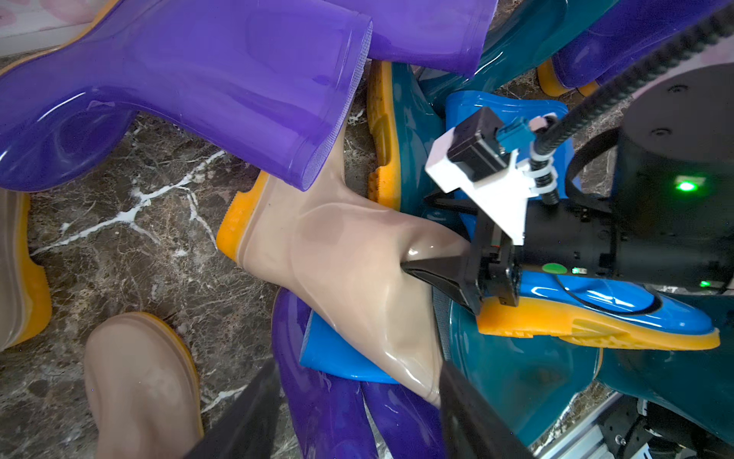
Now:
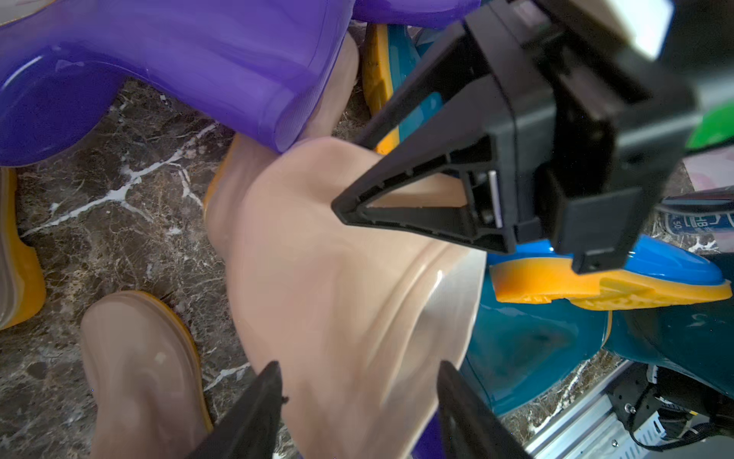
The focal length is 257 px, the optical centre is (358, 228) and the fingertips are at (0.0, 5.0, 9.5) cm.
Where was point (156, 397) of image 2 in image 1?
[156, 419]
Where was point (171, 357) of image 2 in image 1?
[171, 378]
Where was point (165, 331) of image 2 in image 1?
[167, 353]
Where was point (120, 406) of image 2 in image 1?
[121, 429]
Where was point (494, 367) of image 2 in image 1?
[500, 406]
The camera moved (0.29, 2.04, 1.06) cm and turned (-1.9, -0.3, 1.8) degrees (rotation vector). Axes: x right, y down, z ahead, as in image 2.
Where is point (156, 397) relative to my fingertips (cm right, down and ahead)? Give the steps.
Same point in image 1: (156, 419)
Lens distortion: small
Corrected for the turn = (156, 419) rotated by (1.9, 0.3, -1.8) degrees = (169, 411)
Parallax in y = 411 - 397 = 14 px
Pixels from centre = 411 - 228 = 183 px
Depth = (focal length * move down - pixels from centre * move ahead) / parallax = (257 * 2.04 - 183 * 1.06) / 14 = (524.28 - 193.98) / 14 = 330.3 / 14 = 23.6 cm
Right of the camera: about -18.7 cm
Down from the camera: about 14.6 cm
From the fingertips = (right, down, depth) - fingertips = (-18.7, 14.6, 23.6) - (0.0, 5.0, 9.5) = (-18.7, 9.6, 14.1) cm
Is that point where the fingertips would close? no
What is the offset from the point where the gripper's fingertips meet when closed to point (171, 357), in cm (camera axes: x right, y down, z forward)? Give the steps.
Same point in image 1: (171, 378)
Lens distortion: small
Corrected for the turn = (171, 378) rotated by (1.9, 0.3, -1.8) degrees = (181, 372)
Parallax in y = 372 - 357 = 15 px
Pixels from centre = 372 - 228 = 144 px
Depth = (focal length * move down - pixels from centre * move ahead) / parallax = (257 * 2.04 - 144 * 1.06) / 15 = (524.28 - 152.64) / 15 = 371.64 / 15 = 24.8 cm
Right of the camera: about -18.2 cm
Down from the camera: about 11.6 cm
From the fingertips = (right, down, depth) - fingertips = (-18.2, 11.6, 24.8) - (0.0, 5.0, 9.5) = (-18.2, 6.6, 15.3) cm
Is that point where the fingertips would close? no
